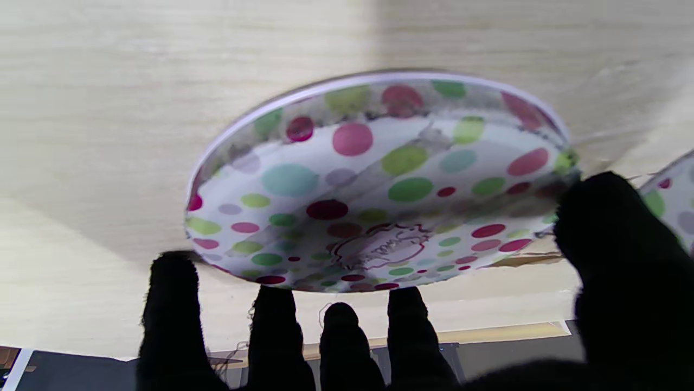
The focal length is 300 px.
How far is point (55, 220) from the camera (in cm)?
10.4
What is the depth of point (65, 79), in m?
0.06
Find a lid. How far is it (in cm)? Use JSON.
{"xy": [380, 184], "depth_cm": 6.5}
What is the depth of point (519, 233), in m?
0.10
